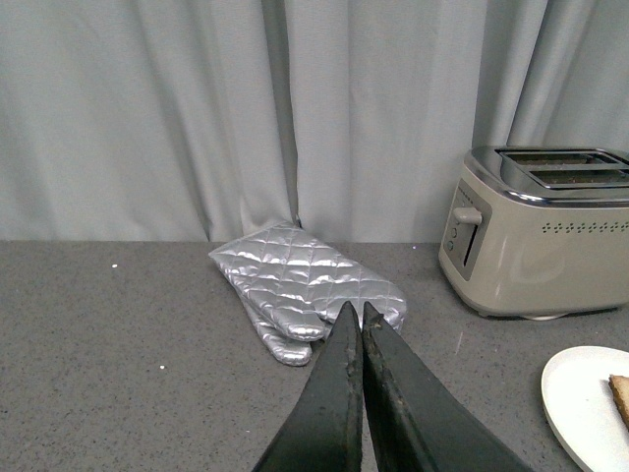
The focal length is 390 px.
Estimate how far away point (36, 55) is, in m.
0.501
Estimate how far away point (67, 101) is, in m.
0.533
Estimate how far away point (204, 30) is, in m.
0.495
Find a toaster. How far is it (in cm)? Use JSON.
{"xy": [534, 248], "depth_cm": 44.4}
